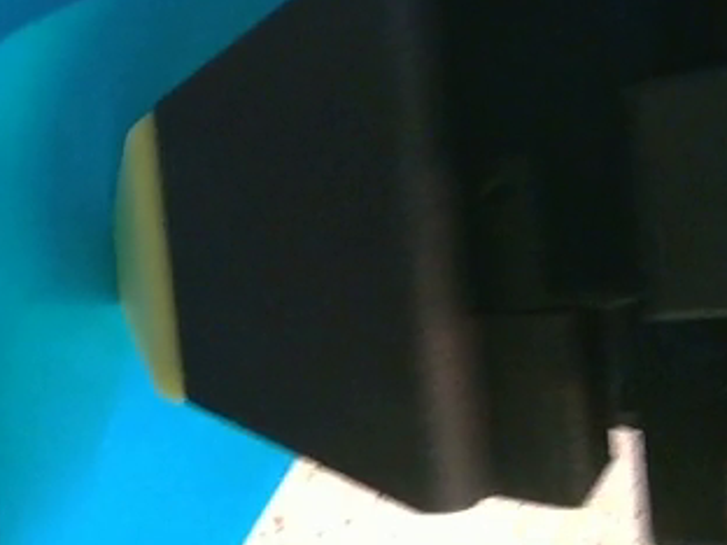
The camera is separated from pixel (x=700, y=492) by 10 cm.
Between pixel (x=688, y=390) and the paper seen at (x=45, y=194), the one more in the foreground is pixel (x=688, y=390).
Seen from the camera, pixel (x=259, y=8) lies at a depth of 17 cm.
